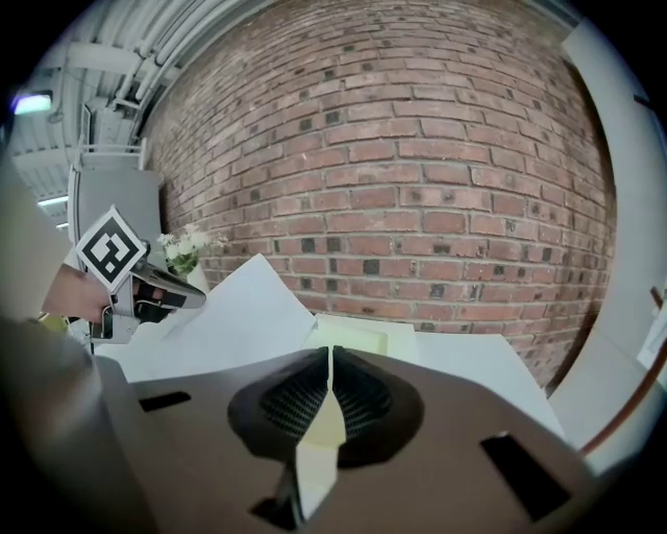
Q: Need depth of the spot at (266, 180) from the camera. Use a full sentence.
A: From the viewpoint of this photo, the spot at (266, 180) is 43.1 cm away.
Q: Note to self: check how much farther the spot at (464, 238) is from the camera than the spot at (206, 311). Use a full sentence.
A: Depth-wise, the spot at (464, 238) exceeds the spot at (206, 311) by 10.0 cm.
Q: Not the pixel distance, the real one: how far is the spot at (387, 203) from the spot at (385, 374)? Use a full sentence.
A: The 3D distance between the spot at (387, 203) and the spot at (385, 374) comes to 37.1 cm.
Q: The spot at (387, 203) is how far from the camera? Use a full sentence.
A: The camera's distance to the spot at (387, 203) comes out to 35.3 cm.
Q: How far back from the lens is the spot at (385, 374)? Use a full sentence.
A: The camera's distance to the spot at (385, 374) comes out to 6.2 cm.
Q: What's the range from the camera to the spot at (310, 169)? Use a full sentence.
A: The spot at (310, 169) has a depth from the camera of 38.5 cm.
